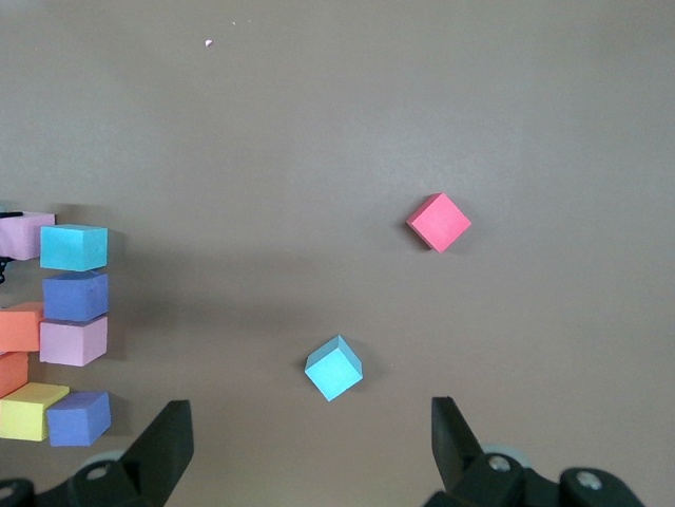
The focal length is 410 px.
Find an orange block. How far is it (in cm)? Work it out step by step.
Pixel: (19, 329)
Endpoints: (21, 304), (21, 351)
Span in the image = 351 - 304 = 47 px
Actual span ≈ 6.6 cm
Depth = focal length × actual span / span in the image = 410 × 6.6 / 47 = 57.6 cm
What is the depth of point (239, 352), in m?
0.643
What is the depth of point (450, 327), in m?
0.633
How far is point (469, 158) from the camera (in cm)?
60.2
